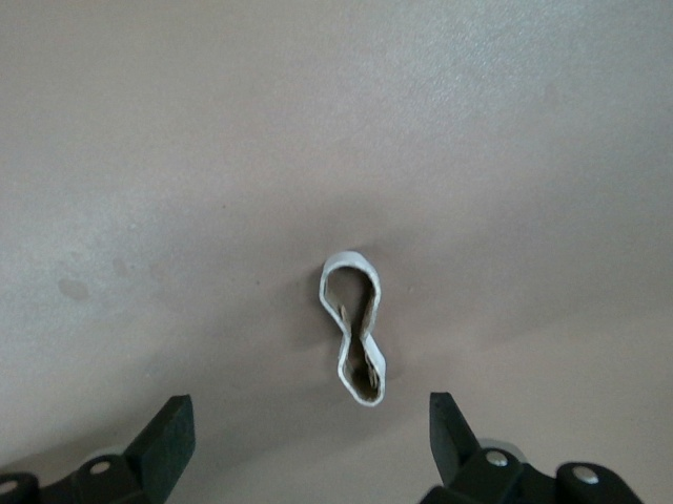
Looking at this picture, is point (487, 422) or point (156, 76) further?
point (487, 422)

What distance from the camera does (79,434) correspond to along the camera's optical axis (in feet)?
0.693

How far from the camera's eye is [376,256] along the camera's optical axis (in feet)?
0.623

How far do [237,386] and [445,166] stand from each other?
0.147 m

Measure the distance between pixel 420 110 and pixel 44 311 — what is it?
0.201 meters

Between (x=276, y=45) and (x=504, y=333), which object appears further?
(x=504, y=333)

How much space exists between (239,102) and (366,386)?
14.6 centimetres

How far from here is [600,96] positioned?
0.173 metres

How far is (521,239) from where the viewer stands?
188 mm

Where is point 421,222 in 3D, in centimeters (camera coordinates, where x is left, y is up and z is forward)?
(-3.7, 1.4, 18.6)

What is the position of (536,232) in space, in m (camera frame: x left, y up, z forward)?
(-0.091, 0.010, 0.187)

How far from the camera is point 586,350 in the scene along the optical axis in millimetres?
200

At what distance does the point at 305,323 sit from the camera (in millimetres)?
197

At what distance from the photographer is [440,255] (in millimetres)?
190

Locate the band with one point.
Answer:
(354, 329)

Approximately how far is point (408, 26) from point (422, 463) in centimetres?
21.3

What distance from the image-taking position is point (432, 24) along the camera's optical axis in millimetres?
167
